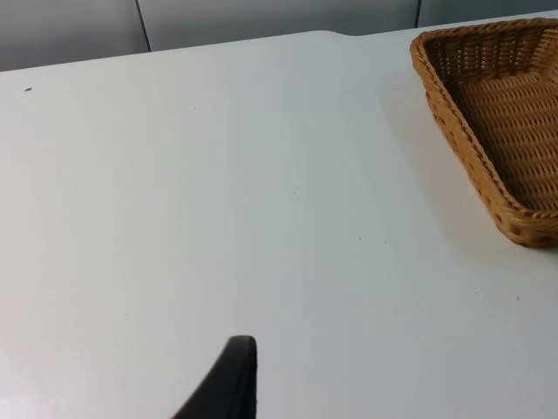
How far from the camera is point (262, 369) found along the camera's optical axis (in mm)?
422

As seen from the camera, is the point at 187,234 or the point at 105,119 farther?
the point at 105,119

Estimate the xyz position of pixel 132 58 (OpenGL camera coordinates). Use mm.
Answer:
(-209, 223, -751)

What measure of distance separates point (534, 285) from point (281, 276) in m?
0.22

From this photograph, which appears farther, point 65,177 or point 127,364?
point 65,177

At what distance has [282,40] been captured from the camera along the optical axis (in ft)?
2.50

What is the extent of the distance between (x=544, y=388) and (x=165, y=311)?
306mm

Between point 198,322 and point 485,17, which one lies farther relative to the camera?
point 485,17

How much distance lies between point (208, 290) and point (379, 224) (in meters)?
0.17

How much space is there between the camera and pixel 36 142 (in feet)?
2.08

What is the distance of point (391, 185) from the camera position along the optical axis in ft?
1.81

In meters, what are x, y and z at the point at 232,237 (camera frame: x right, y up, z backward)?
(-0.048, -0.018, -0.517)

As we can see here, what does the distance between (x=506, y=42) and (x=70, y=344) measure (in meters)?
0.56

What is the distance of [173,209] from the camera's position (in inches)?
21.52

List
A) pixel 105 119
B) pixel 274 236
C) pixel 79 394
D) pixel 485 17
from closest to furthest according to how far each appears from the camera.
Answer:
1. pixel 79 394
2. pixel 274 236
3. pixel 105 119
4. pixel 485 17

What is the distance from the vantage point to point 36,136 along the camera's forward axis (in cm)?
64.2

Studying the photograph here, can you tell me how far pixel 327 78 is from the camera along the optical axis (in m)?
0.69

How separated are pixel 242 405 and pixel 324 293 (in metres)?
0.39

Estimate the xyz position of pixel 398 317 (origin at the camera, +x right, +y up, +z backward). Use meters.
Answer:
(0.097, -0.082, -0.447)

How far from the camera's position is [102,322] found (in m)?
0.46

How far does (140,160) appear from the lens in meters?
0.60

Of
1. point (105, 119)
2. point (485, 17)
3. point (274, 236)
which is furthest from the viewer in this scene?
point (485, 17)

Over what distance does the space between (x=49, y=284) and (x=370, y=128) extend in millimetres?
376
